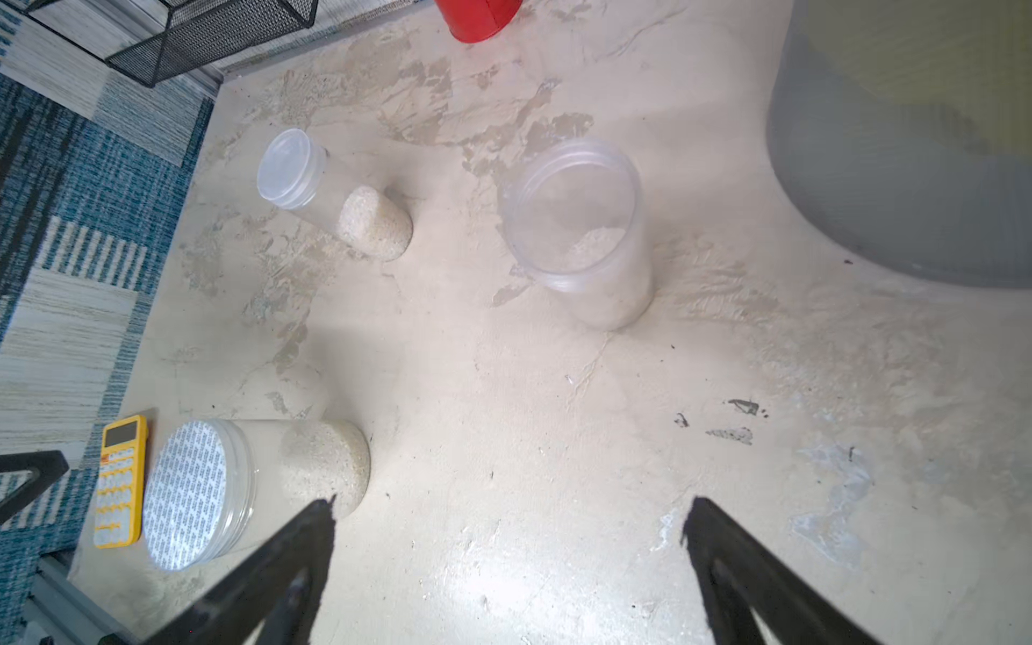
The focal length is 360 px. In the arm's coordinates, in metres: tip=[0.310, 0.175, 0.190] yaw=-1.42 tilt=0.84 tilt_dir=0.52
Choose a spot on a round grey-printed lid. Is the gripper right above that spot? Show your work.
Round grey-printed lid: pixel (184, 498)
Where the gripper would land: (607, 474)
Gap right in the image ≈ -0.246 m
Gap up in the image ≈ -0.013 m
Image right, in the arm's axes = (cos(yaw), sin(yaw)) = (cos(-1.42), sin(-1.42)) = (0.150, -0.989)
Image up, in the arm's axes = (-sin(yaw), cos(yaw)) = (0.989, 0.150)
Move = gap right · image right + gap up · image up = -0.246 · (0.150, -0.989) + (-0.013) · (0.989, 0.150) = (-0.050, 0.241) m
New position = tip + move = (0.310, 0.175) + (-0.050, 0.241) = (0.260, 0.416) m
Distance to move = √((-0.050)² + 0.241²) = 0.246 m
Lined up (within 0.02 m)? 0.246 ≥ 0.02, so no
